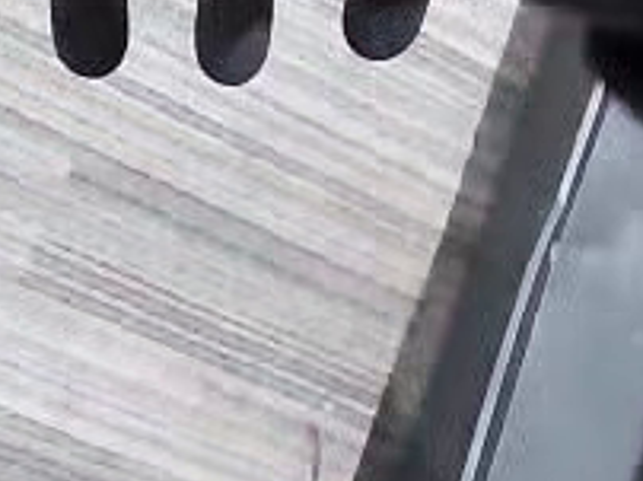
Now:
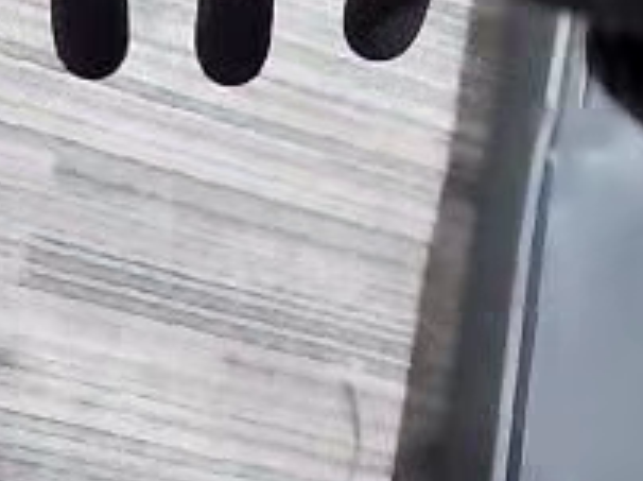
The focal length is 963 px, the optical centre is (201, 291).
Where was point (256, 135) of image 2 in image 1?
[263, 165]
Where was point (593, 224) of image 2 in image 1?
[577, 331]
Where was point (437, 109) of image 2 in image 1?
[448, 169]
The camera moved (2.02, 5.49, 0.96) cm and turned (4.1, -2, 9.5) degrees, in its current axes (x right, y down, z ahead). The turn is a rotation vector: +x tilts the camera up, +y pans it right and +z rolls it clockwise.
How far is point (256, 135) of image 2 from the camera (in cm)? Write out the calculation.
Match in image 1: (263, 165)
Lens distortion: small
Corrected for the turn = (263, 165) rotated by (-4.1, 2, -9.5) degrees = (280, 223)
Parallax in y = 223 - 135 = 88 px
Pixels from centre = 223 - 291 = -68 px
Depth = (focal length × move down - pixels from centre × move ahead) / parallax = (963 × 5.49 - (-68) × 0.96) / 88 = (5286.87 - (-65.28)) / 88 = 5352.15 / 88 = 60.8 cm
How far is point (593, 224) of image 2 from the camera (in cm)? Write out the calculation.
Match in image 1: (577, 331)
Lens distortion: small
Corrected for the turn = (577, 331) rotated by (-4.1, 2, -9.5) degrees = (625, 334)
Parallax in y = 334 - 224 = 110 px
Pixels from centre = 334 - 291 = 43 px
Depth = (focal length × move down - pixels from centre × move ahead) / parallax = (963 × 5.49 - 43 × 0.96) / 110 = (5286.87 - 41.28) / 110 = 5245.59 / 110 = 47.7 cm
